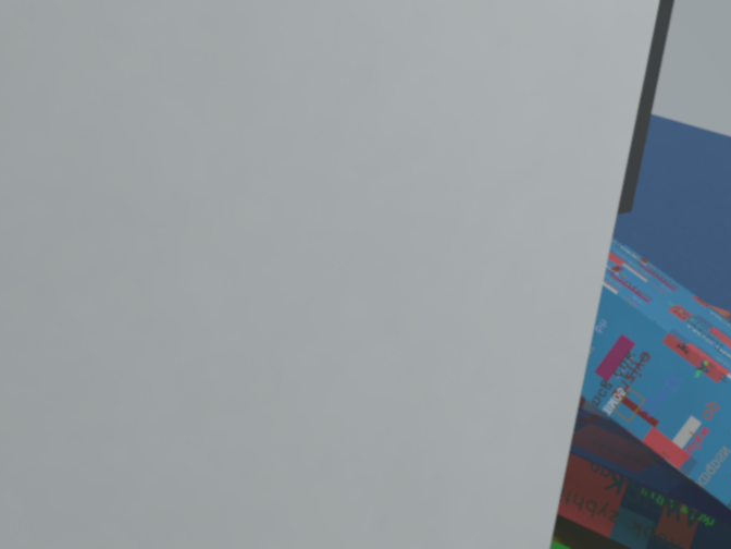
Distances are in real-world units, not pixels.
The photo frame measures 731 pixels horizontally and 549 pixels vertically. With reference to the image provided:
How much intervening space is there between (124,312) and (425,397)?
0.388 ft

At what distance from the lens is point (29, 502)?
0.480m

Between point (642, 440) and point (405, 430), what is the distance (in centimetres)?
37.2

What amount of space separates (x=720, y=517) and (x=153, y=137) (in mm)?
572

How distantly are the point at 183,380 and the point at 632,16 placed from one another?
0.610 ft

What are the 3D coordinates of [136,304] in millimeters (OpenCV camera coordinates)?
(-67, 9, 472)

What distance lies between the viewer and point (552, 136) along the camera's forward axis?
52.4cm

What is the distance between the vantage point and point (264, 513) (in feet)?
1.724

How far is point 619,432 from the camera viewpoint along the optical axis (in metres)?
1.024

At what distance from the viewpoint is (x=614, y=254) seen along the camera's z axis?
986mm

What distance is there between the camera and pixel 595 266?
0.555 metres

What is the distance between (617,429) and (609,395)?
14.6 cm

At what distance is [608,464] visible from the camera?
965mm

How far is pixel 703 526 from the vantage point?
3.053 feet

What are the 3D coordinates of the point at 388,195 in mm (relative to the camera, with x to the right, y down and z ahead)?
(7, -25, 501)

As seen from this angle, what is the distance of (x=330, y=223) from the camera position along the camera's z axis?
49.4 cm

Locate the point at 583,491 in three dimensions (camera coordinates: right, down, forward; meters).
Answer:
(0.131, 0.130, 0.966)
